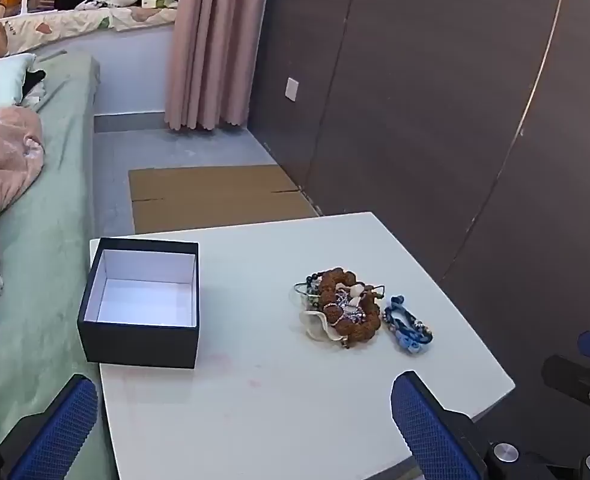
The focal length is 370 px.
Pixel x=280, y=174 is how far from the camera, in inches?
Roughly 65.3 inches.
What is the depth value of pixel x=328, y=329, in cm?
38.6 centimetres, roughly.
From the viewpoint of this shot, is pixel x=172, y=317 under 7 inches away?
no
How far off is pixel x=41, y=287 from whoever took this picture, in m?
Maybe 0.349 metres.
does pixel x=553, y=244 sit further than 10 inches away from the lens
yes
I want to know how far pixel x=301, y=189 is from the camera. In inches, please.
Depth: 61.9 inches.
